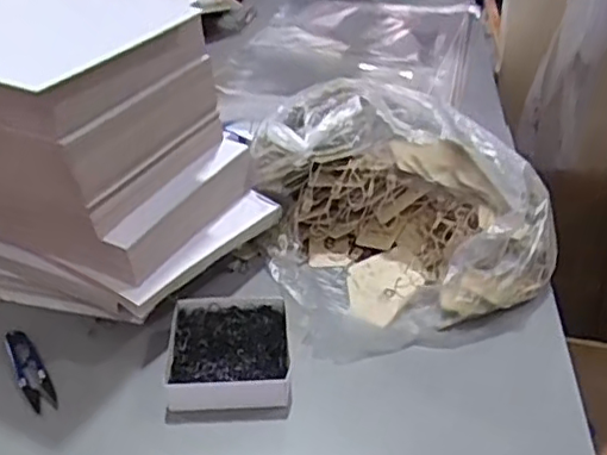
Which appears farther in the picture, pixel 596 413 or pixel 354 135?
pixel 596 413

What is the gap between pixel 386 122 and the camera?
0.691 meters

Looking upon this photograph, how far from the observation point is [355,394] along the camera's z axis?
565mm

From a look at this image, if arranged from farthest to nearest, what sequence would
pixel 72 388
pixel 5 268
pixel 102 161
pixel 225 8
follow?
1. pixel 225 8
2. pixel 102 161
3. pixel 5 268
4. pixel 72 388

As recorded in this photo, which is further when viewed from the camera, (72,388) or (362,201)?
(362,201)

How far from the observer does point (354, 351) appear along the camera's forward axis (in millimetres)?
608

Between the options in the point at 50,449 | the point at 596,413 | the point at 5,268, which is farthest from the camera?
the point at 596,413

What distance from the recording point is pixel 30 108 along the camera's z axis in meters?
0.520

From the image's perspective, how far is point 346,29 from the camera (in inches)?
51.70

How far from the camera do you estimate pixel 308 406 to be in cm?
55.0

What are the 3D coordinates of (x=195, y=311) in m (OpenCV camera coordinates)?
(-0.094, 0.073, 0.616)

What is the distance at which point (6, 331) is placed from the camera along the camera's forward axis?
2.061 feet

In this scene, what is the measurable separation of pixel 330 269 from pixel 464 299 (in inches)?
5.72

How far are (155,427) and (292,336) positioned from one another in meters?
0.146

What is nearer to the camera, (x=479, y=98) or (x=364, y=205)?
(x=364, y=205)

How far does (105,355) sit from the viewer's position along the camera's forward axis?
1.983ft

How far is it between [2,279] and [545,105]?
2.781ft

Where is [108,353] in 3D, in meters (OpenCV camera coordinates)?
(-0.168, 0.109, 0.607)

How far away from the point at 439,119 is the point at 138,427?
38.2 centimetres

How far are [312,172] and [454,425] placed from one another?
0.962 feet

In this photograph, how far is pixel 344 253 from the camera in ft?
2.347

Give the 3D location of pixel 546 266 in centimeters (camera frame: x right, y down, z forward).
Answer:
(22.7, 3.7, 67.1)

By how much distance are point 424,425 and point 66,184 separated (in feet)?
1.108
